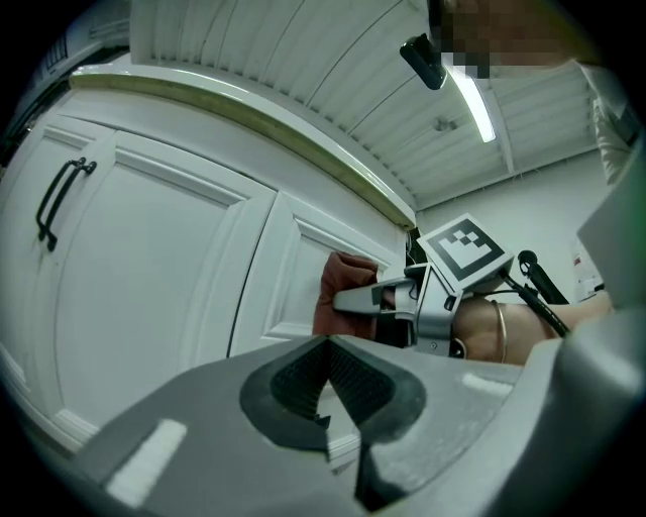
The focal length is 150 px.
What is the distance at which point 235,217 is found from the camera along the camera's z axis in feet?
0.551

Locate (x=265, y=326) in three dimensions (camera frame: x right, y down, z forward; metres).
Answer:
(-0.068, 0.080, 0.164)

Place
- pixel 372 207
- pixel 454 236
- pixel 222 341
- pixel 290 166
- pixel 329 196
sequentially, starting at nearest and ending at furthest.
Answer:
pixel 454 236
pixel 222 341
pixel 290 166
pixel 329 196
pixel 372 207

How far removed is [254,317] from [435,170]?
10.414 feet

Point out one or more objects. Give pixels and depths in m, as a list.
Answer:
- cloth [343, 287]: 0.183 m

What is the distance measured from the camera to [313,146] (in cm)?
22.6

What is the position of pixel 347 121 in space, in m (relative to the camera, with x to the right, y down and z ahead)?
(0.353, -1.990, 1.749)

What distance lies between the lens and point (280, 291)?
0.182 m

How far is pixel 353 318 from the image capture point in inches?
6.85

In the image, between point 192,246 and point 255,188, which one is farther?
point 255,188

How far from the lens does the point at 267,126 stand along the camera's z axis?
0.194 metres

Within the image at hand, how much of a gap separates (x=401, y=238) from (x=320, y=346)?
372 millimetres

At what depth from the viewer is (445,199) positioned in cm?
231.3

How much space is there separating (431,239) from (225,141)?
29.6 cm

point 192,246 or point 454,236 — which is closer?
point 454,236

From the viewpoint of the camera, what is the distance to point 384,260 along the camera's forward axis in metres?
0.303

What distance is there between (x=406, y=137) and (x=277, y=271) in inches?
105.97

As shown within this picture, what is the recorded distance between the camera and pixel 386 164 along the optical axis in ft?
7.495
